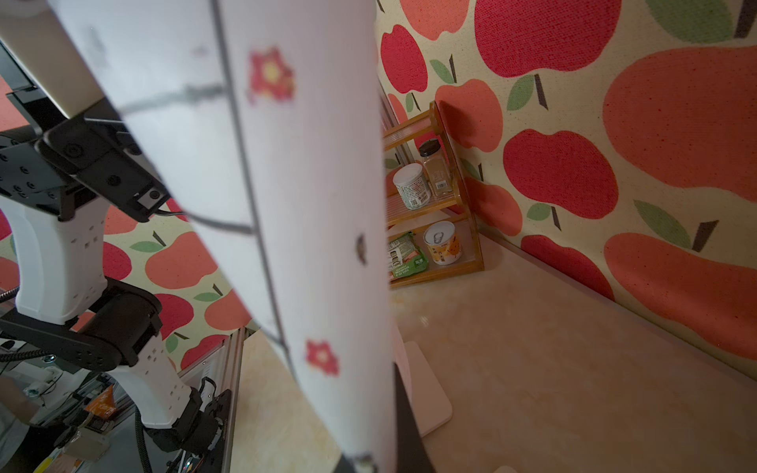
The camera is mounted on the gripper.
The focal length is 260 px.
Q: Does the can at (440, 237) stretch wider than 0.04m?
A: Yes.
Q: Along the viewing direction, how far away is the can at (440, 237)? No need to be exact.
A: It's 0.60m away.
